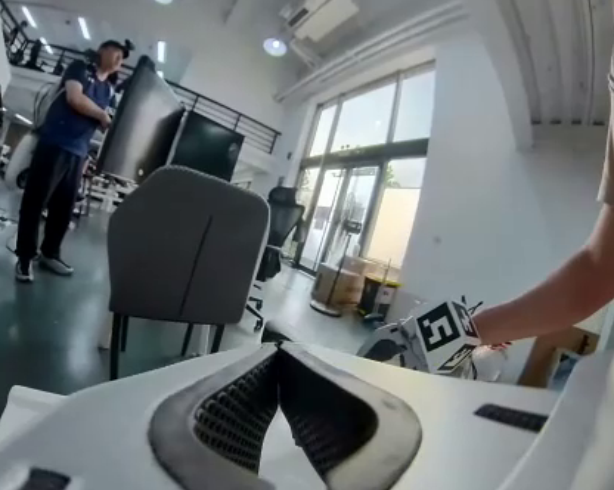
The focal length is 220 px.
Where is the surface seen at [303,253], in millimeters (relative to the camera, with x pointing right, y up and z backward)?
(-71, -170, -4634)

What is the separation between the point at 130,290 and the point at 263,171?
593.2 cm

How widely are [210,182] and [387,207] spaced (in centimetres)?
331.7

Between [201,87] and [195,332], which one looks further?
[201,87]

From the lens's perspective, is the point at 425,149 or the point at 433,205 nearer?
the point at 433,205

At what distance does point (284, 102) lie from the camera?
18.611ft

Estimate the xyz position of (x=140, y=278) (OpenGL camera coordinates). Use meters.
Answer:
(-0.392, -0.085, -0.440)

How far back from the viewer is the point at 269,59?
5048 mm

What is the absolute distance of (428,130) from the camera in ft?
9.83

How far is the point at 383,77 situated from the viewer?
3.77 metres

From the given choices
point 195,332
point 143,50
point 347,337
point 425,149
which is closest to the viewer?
point 195,332

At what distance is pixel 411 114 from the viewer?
3251mm

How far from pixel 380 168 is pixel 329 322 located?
2597 millimetres

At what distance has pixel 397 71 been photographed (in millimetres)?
3492

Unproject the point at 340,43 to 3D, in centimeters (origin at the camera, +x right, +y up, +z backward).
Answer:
(94.3, 457.6, -405.8)

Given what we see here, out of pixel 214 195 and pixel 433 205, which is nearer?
pixel 214 195

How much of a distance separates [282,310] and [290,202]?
1.06m

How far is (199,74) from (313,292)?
19.035 feet

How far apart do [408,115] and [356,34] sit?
97.42 inches

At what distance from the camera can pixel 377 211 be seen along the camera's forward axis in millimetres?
3513

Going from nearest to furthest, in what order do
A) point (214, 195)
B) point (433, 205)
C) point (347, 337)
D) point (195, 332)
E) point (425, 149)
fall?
point (214, 195)
point (195, 332)
point (347, 337)
point (433, 205)
point (425, 149)

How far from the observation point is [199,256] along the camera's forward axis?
50.5cm

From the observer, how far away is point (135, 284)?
0.44 meters
